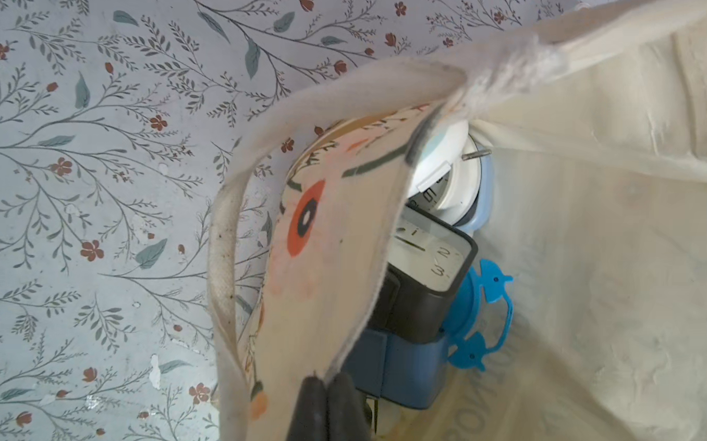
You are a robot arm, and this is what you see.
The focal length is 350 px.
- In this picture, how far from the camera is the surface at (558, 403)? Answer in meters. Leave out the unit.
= 0.299
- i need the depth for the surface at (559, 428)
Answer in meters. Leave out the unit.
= 0.289
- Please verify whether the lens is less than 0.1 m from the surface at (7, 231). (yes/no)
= No
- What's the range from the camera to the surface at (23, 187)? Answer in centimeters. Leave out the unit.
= 28.8
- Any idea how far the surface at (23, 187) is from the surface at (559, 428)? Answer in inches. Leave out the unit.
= 18.8
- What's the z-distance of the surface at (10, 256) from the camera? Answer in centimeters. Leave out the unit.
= 28.7
